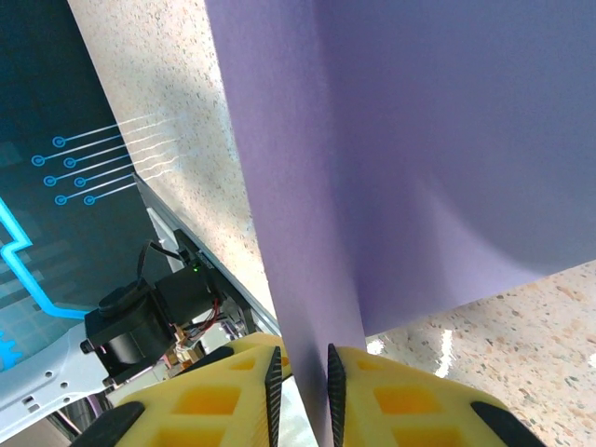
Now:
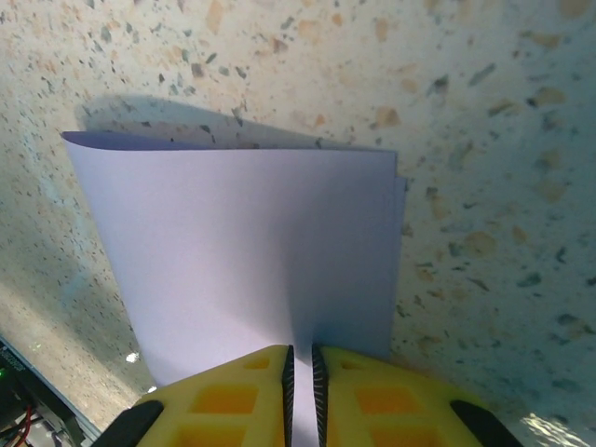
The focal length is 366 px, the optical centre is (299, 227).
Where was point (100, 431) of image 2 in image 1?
[271, 317]
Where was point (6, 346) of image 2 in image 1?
[200, 250]
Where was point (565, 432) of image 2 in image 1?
out of view
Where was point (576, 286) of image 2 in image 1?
out of view
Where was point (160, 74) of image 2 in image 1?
out of view
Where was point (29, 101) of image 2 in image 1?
out of view
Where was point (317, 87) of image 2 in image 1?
out of view
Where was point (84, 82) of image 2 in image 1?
out of view
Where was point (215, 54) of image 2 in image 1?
out of view
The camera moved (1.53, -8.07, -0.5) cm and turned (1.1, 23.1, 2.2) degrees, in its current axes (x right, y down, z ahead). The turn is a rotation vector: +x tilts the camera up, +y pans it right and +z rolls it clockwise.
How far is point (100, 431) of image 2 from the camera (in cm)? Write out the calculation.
Match in image 1: (271, 317)
Lens distortion: small
With the camera's turn undone = (271, 317) rotated by (-1.1, -23.1, -2.2) degrees = (112, 340)
Disparity in y = 340 − 431 = -91 px
Pixels from centre = 340 − 227 = 113 px
Depth = (focal length × move down − pixels from centre × move ahead) ÷ disparity = (366 × (-8.07) − 113 × (-0.5)) ÷ (-91) = (-2953.62 − (-56.5)) ÷ (-91) = -2897.12 ÷ (-91) = 31.8 cm
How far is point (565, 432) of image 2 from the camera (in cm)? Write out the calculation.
Match in image 1: out of view, so can't triangulate
Estimated depth ≈ 6.4 cm
